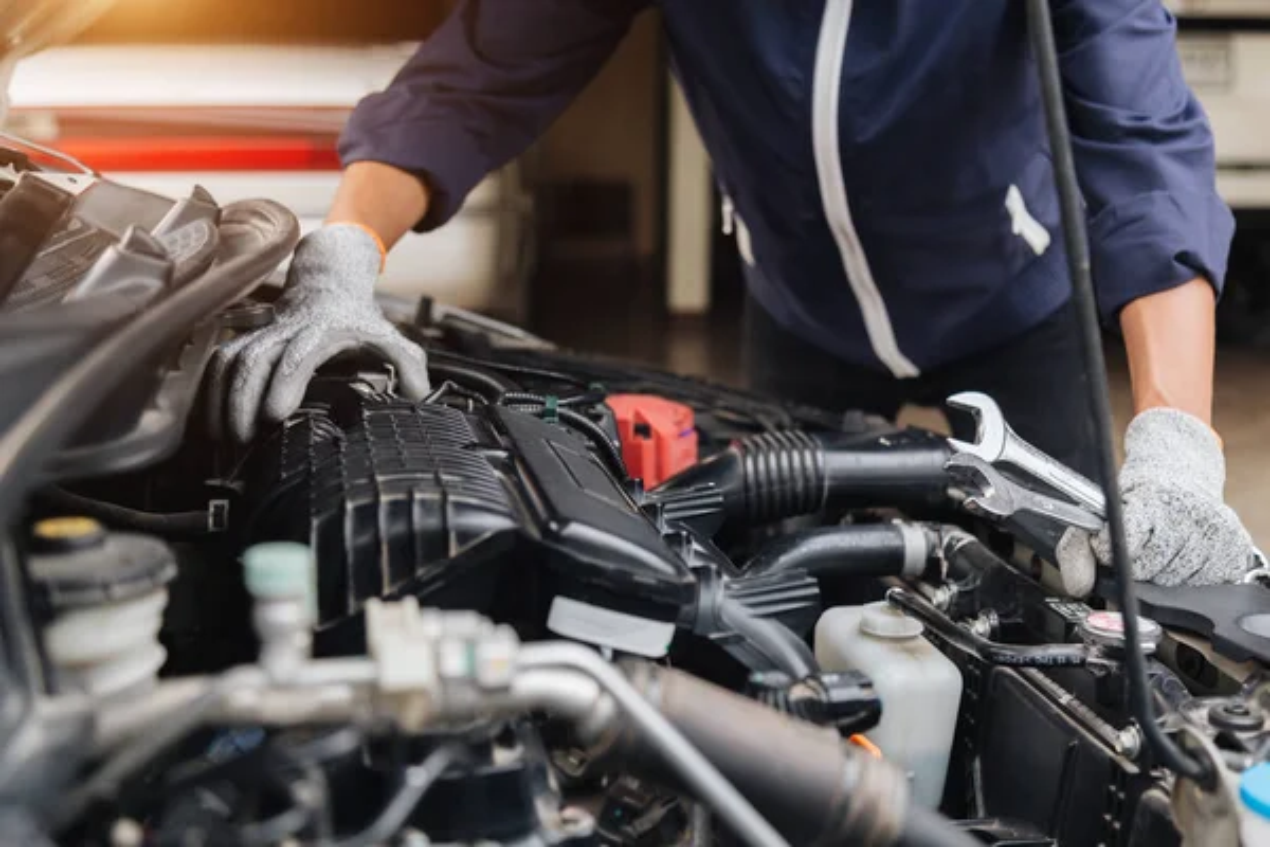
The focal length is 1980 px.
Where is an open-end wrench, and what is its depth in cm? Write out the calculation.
Location: (1021, 452)
Endpoints: (949, 403), (1105, 511)
Size in pixels = √((1105 - 949)² + (511 - 403)²) = 190 px
Actual size ≈ 16.3 cm
Distance from the camera = focal length × actual size / size in pixels = 1980 × 16.3 / 190 = 169.9 cm
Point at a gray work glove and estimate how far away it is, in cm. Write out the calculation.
Location: (312, 333)
Endpoints: (214, 420), (382, 261)
Size in pixels = √((382 - 214)² + (420 - 261)²) = 231 px
Actual size ≈ 21.2 cm
Distance from the camera = focal length × actual size / size in pixels = 1980 × 21.2 / 231 = 181.7 cm
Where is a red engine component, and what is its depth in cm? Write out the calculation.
Location: (655, 437)
Endpoints: (627, 394), (676, 473)
Size in pixels = √((676 - 627)² + (473 - 394)²) = 93 px
Actual size ≈ 9.4 cm
Distance from the camera = focal length × actual size / size in pixels = 1980 × 9.4 / 93 = 200.1 cm
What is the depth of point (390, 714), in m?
1.206
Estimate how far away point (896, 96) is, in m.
2.164
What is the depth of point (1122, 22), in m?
2.022
